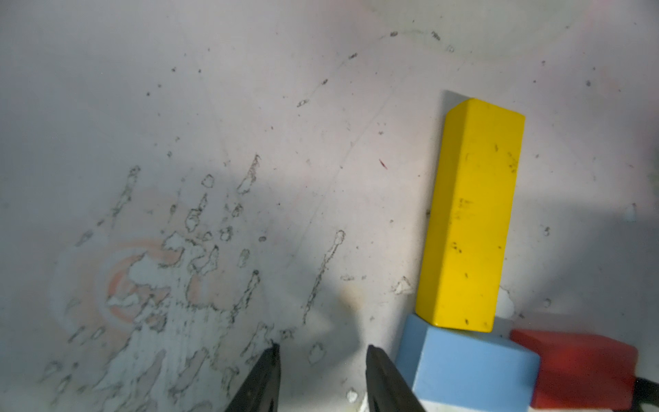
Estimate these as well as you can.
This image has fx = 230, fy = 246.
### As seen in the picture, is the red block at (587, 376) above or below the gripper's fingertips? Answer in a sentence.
In the picture, the red block at (587, 376) is below the gripper's fingertips.

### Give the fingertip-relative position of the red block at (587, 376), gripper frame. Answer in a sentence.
To bring the fingertips to the red block at (587, 376), the gripper must move 0.118 m right, 0.019 m down and 0.001 m back.

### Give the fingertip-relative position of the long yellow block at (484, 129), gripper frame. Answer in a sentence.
To bring the fingertips to the long yellow block at (484, 129), the gripper must move 0.067 m right, 0.074 m up and 0.039 m forward.

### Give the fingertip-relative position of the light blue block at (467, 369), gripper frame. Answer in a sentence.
To bring the fingertips to the light blue block at (467, 369), the gripper must move 0.060 m right, 0.010 m down and 0.003 m back.

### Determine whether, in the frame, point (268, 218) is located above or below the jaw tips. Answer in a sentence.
In the frame, point (268, 218) is above the jaw tips.

